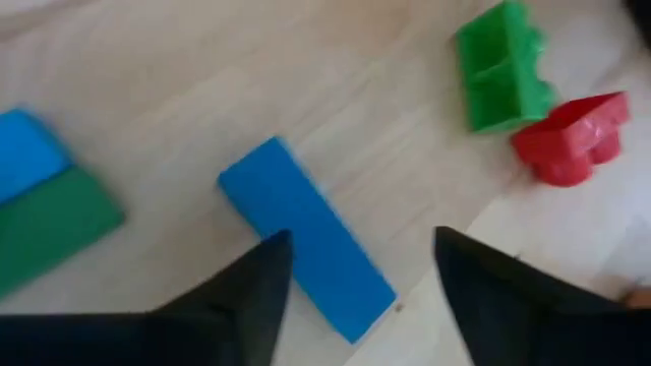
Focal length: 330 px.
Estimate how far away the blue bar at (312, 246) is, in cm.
13.5
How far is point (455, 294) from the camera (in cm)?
8.5
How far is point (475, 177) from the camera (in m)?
0.187
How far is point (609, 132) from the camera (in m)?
0.185
